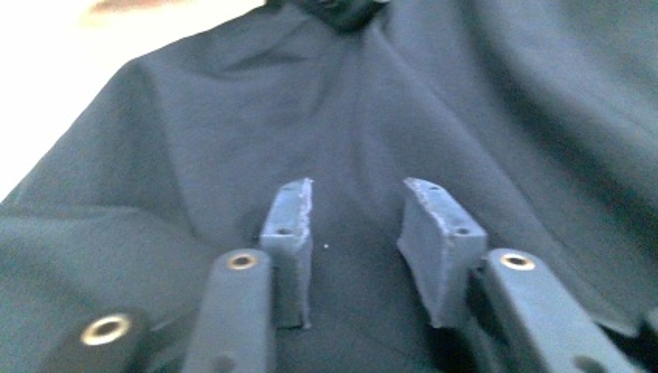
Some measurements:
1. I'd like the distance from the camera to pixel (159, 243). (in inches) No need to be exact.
About 4 inches.
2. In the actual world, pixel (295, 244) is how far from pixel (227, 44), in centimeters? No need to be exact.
About 14 centimeters.
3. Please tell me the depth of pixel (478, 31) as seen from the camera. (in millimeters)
About 168 millimeters.
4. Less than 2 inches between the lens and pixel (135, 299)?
No.
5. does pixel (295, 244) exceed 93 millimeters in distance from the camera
No.
